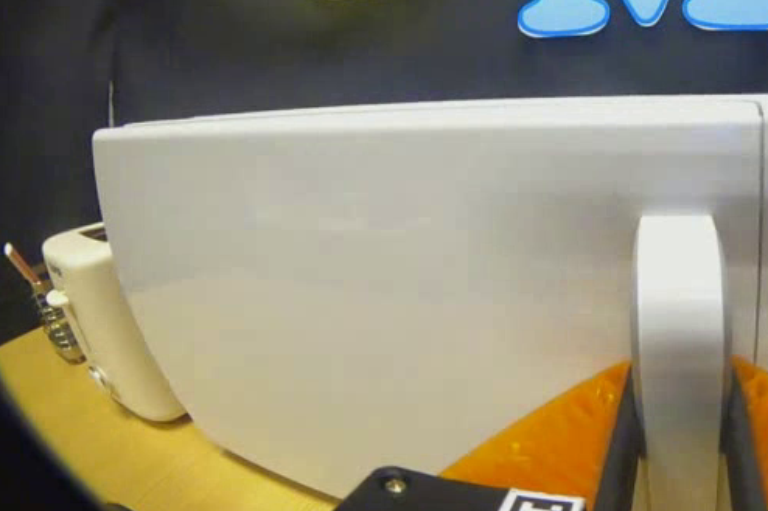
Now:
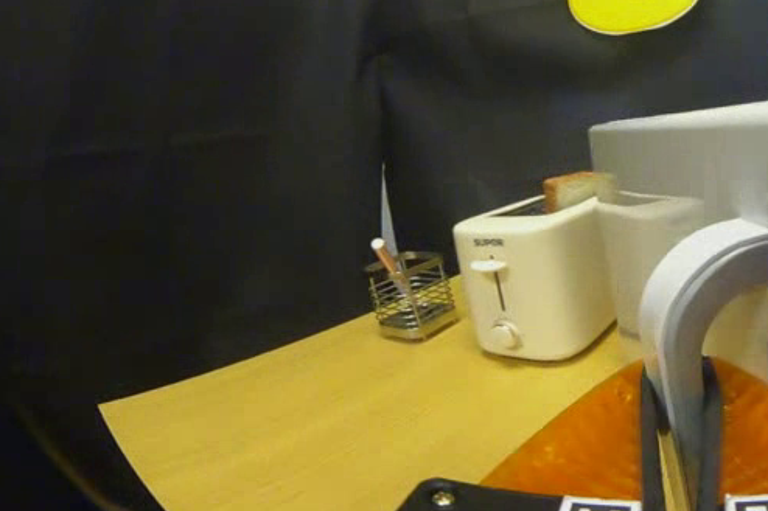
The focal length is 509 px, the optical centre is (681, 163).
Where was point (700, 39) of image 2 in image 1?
[429, 10]
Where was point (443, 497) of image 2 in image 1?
on the gripper
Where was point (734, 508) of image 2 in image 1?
on the gripper
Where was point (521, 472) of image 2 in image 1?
on the gripper
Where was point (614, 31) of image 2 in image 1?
out of view
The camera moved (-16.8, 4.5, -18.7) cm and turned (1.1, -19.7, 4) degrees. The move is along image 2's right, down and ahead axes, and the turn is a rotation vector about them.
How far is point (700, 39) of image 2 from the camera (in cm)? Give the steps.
In image 1: (429, 10)
Lens distortion: too large to triangulate
Depth ~ 82.5 cm
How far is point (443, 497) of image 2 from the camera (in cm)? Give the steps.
In image 1: it moves with the camera, so can't triangulate
Depth ~ 6.1 cm
